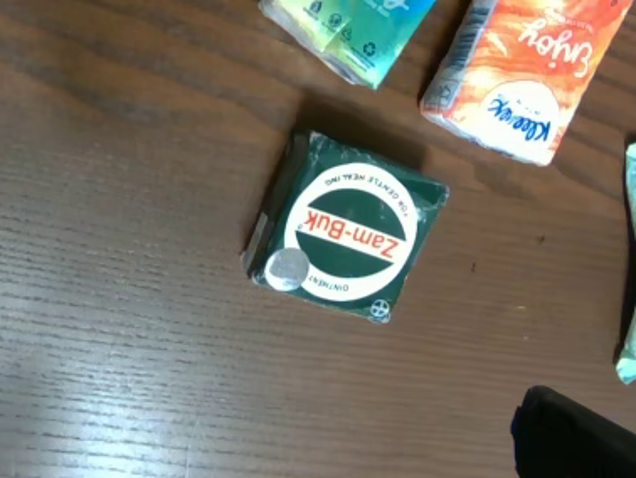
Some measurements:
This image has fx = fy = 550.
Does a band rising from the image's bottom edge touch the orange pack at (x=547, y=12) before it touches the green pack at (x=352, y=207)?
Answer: no
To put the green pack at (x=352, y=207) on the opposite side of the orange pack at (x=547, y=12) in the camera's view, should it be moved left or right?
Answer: right
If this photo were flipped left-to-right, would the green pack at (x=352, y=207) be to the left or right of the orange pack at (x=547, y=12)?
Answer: right
